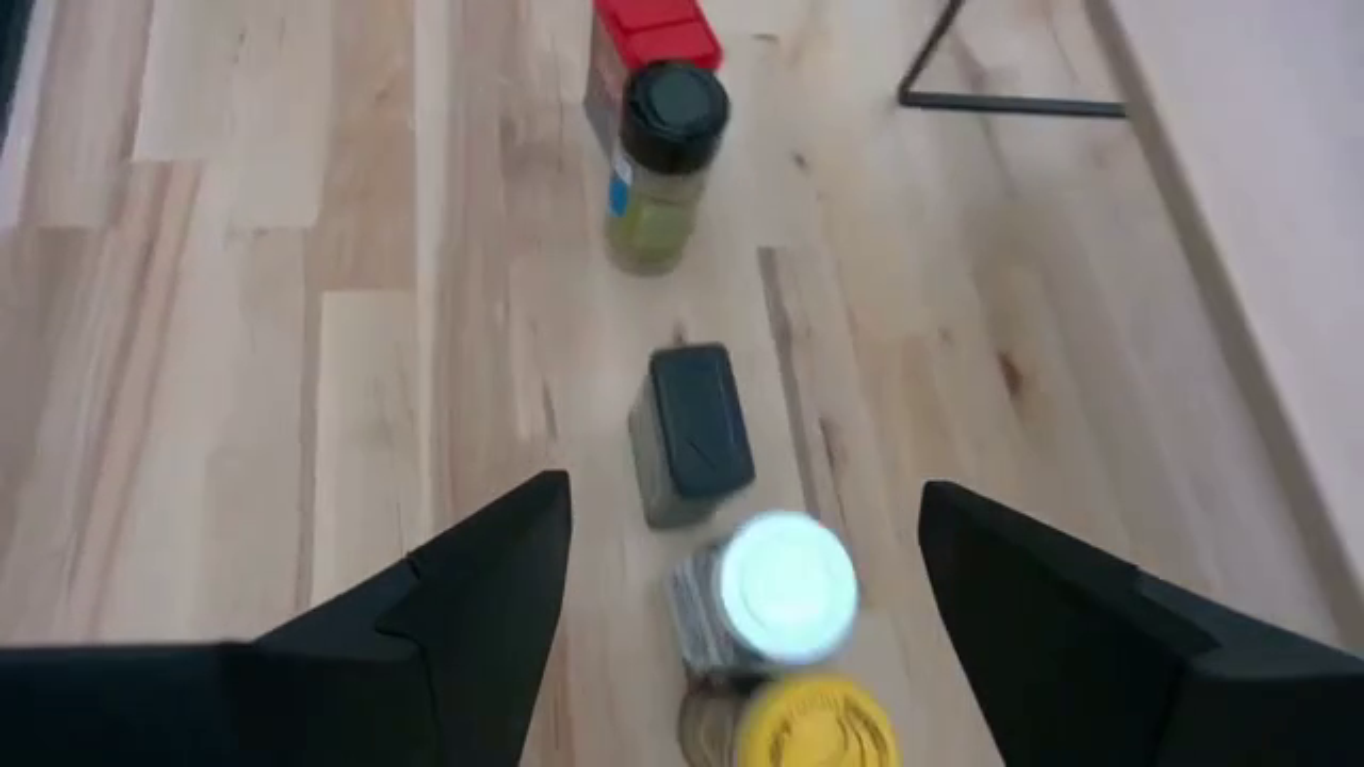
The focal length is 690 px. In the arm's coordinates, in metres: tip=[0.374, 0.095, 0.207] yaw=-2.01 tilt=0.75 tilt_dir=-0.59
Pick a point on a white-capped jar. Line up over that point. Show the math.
White-capped jar: pixel (778, 593)
Spot straight below the gripper: (638, 609)
Gap right in the picture: about 0.035 m
Gap up in the picture: about -0.002 m
Picture right, in the arm's axes = (cos(yaw), sin(yaw)) = (cos(-2.01), sin(-2.01)) = (-0.425, -0.905)
Picture up, in the arm's axes = (-sin(yaw), cos(yaw)) = (0.905, -0.425)
Move = gap right * picture right + gap up * picture up = 0.035 * (-0.425, -0.905) + (-0.002) * (0.905, -0.425) = (-0.017, -0.031) m
Goal = tip + move = (0.374, 0.095) + (-0.017, -0.031) = (0.357, 0.064) m
Distance to move = sqrt((-0.017)^2 + (-0.031)^2) = 0.035 m
Lined up before the move (within 0.02 m)? 0.035 >= 0.02, so no
